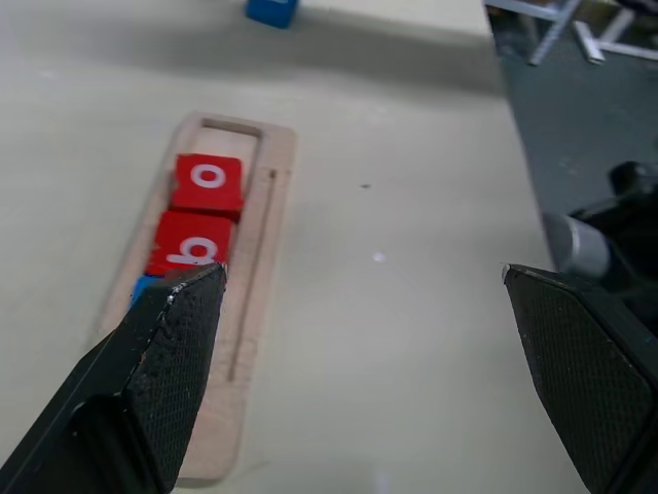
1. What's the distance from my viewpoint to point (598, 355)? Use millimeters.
67mm or so.
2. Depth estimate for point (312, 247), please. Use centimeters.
Approximately 19.0cm.
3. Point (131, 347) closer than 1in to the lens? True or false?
false
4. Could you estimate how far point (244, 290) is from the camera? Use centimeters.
Maybe 17.1cm.
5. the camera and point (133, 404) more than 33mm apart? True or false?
true
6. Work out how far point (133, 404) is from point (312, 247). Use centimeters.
Straight line: 13.5cm.
